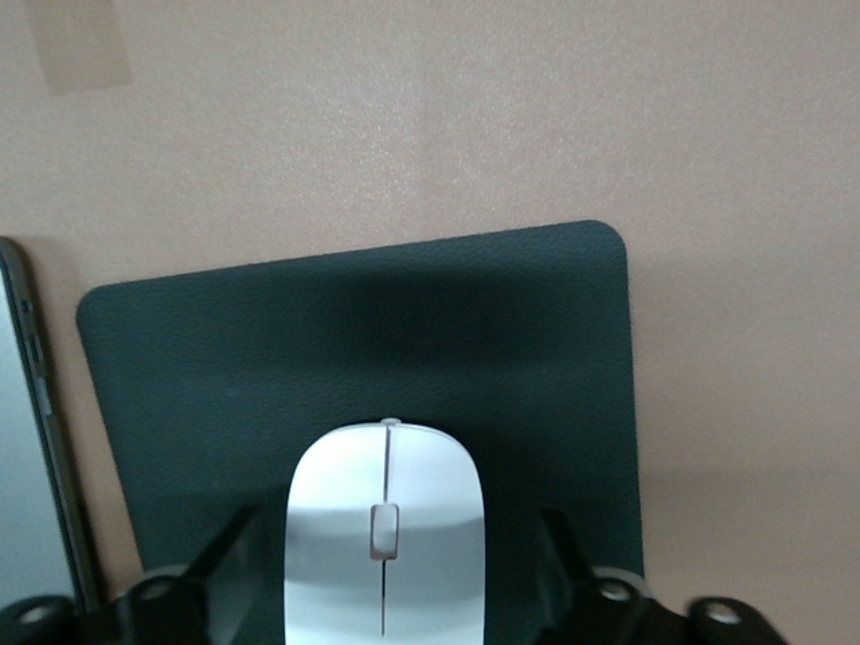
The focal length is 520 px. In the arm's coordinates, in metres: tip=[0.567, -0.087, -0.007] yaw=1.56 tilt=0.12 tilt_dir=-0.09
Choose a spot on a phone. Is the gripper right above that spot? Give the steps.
Phone: at (46, 544)
Going straight down, the gripper lands at: (401, 525)
Offset right in the image ≈ -0.107 m
Offset up in the image ≈ 0.001 m
Image right, in the arm's axes = (cos(yaw), sin(yaw)) = (cos(1.56), sin(1.56)) = (0.011, 1.000)
Image up, in the arm's axes = (-sin(yaw), cos(yaw)) = (-1.000, 0.011)
Move = offset right × image right + offset up × image up = -0.107 × (0.011, 1.000) + 0.001 × (-1.000, 0.011) = (-0.002, -0.107) m
Target = tip + move = (0.567, -0.087) + (-0.002, -0.107) = (0.565, -0.194) m
Length of the move = √((-0.002)² + (-0.107)²) = 0.107 m
Lined up (within 0.02 m)? 0.107 ≥ 0.02, so no
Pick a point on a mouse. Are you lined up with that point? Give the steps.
Mouse: at (383, 544)
Going straight down, the gripper lands at: (401, 525)
Offset right in the image ≈ -0.003 m
Offset up in the image ≈ 0.006 m (as if seen from straight overhead; perspective puts the point's pixel below the landing spot)
Image right, in the arm's axes = (cos(yaw), sin(yaw)) = (cos(1.56), sin(1.56)) = (0.011, 1.000)
Image up, in the arm's axes = (-sin(yaw), cos(yaw)) = (-1.000, 0.011)
Move = offset right × image right + offset up × image up = -0.003 × (0.011, 1.000) + 0.006 × (-1.000, 0.011) = (-0.006, -0.003) m
Target = tip + move = (0.567, -0.087) + (-0.006, -0.003) = (0.561, -0.090) m
Length of the move = √((-0.006)² + (-0.003)²) = 0.007 m
Lined up (within 0.02 m)? 0.007 < 0.02, so yes
